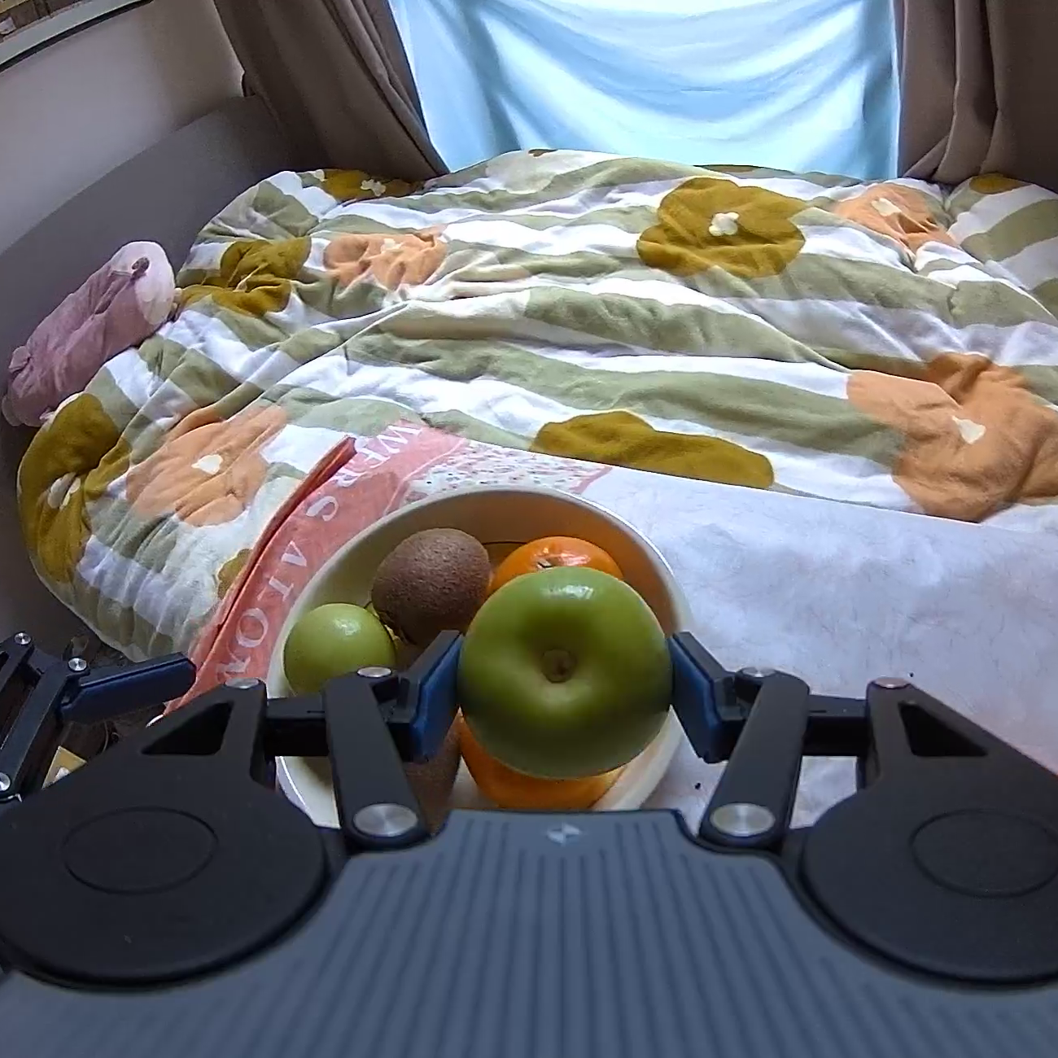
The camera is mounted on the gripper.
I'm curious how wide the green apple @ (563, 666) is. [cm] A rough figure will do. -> It measures about 4 centimeters.
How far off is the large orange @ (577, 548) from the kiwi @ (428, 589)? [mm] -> It comes to 71 millimeters.
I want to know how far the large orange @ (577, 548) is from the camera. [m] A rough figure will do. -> Close to 0.26 meters.
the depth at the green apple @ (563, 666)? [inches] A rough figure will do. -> Roughly 5 inches.
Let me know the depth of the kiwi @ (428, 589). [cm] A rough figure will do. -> The kiwi @ (428, 589) sits about 27 centimeters away.
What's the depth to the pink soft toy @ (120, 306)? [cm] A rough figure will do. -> Somewhere near 80 centimeters.
